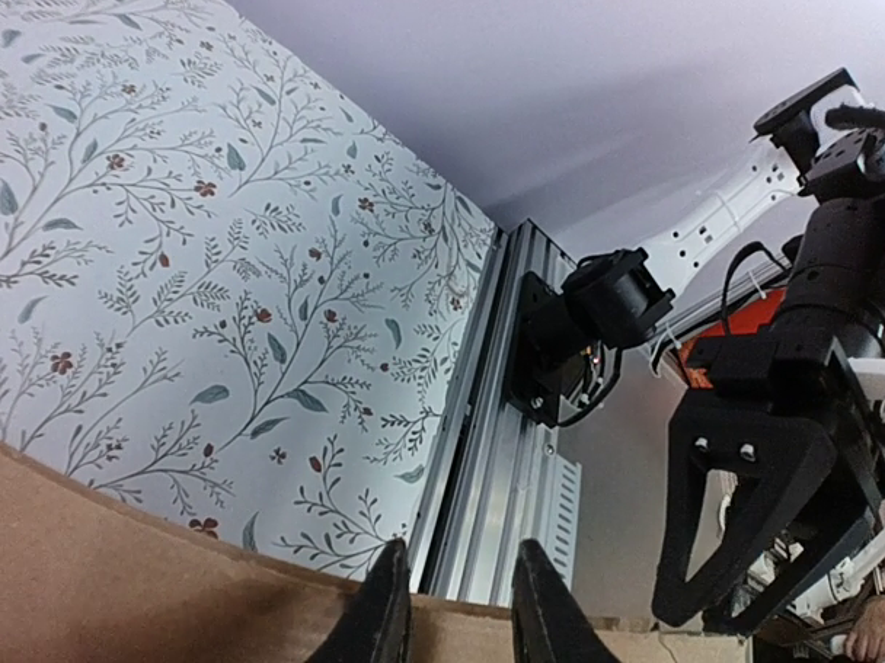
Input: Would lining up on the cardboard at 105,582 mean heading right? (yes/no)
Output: No
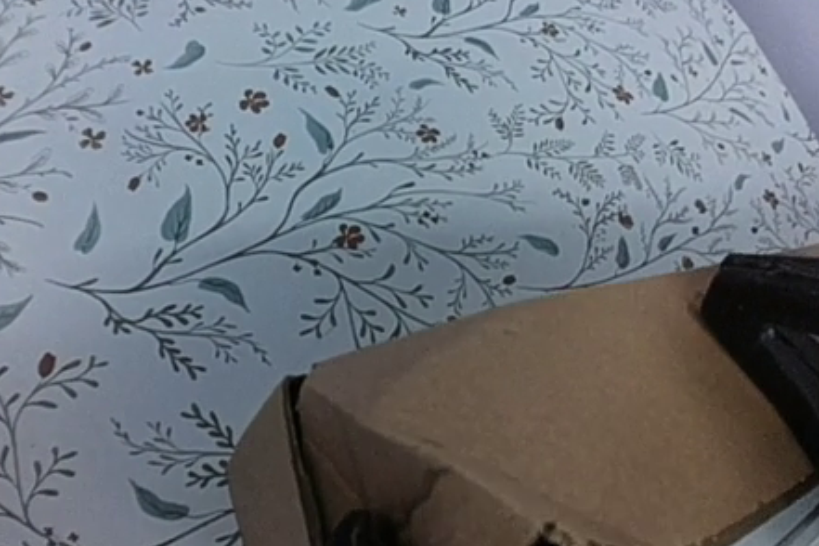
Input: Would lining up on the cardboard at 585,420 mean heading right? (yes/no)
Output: Yes
